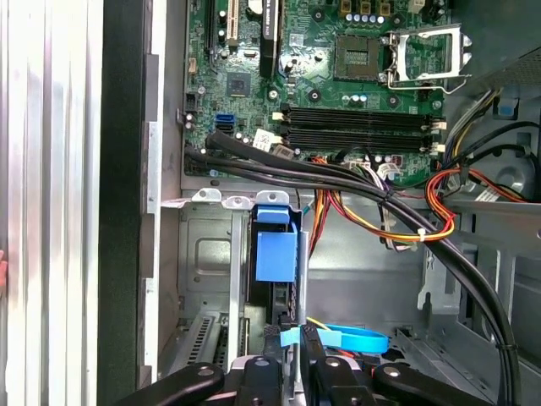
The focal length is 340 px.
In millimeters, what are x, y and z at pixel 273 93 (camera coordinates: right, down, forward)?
(2, -105, 309)

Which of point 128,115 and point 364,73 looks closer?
point 128,115

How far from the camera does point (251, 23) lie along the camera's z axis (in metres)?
0.307

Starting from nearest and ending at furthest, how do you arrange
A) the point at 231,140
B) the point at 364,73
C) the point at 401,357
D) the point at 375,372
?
the point at 375,372 → the point at 231,140 → the point at 401,357 → the point at 364,73

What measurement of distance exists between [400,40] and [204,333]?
0.316 m

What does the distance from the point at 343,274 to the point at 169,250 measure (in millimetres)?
172

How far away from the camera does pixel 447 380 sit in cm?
24.5

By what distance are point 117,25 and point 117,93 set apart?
0.100 ft

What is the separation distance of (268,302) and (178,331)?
0.154 metres

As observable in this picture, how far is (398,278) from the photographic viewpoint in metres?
0.343

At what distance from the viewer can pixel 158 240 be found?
0.541ft

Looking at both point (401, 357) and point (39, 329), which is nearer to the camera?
point (401, 357)

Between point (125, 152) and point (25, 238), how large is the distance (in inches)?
9.89

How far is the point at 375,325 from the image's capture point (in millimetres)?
343

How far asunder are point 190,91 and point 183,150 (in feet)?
0.180

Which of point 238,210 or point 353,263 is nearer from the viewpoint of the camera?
point 238,210

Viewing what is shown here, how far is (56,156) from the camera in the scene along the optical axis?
32.3cm

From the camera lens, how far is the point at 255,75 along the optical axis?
31.0 centimetres

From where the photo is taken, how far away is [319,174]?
9.76 inches

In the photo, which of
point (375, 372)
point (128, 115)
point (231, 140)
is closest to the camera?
point (375, 372)

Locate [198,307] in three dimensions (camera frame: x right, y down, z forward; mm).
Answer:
(-71, 99, 329)

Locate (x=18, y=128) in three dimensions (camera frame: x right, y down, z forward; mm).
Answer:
(-245, -75, 320)

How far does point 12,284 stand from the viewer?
32.7cm
